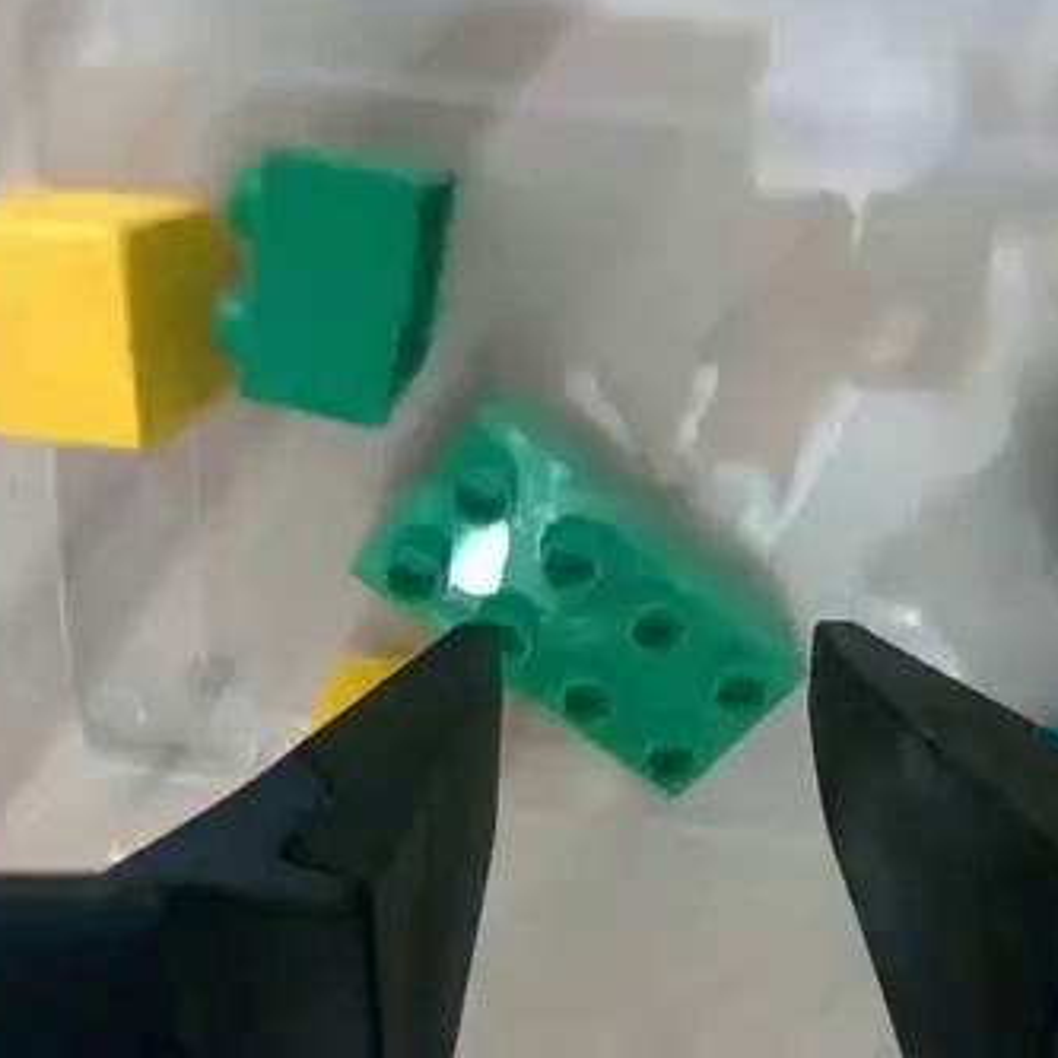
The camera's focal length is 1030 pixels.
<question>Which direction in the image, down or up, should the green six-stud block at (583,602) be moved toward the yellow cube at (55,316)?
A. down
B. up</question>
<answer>B. up</answer>
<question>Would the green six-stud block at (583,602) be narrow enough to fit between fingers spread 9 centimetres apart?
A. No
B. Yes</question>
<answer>B. Yes</answer>
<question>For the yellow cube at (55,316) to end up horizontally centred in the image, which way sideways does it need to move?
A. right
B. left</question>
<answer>A. right</answer>
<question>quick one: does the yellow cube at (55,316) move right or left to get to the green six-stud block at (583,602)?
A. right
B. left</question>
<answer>A. right</answer>
